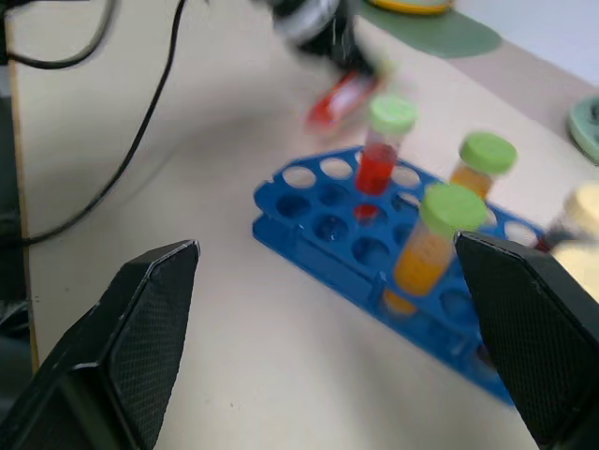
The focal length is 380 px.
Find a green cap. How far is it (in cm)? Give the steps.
Location: (485, 152)
Endpoints: (464, 142), (511, 165)
Apparent span = sqrt((511 - 464)^2 + (165 - 142)^2) = 52 px
Physical span ≈ 3.2 cm
Distance = focal length * physical span / apparent span = 380 * 3.2 / 52 = 23.4 cm
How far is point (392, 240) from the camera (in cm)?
27.6
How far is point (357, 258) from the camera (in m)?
0.272
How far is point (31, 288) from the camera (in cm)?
26.9
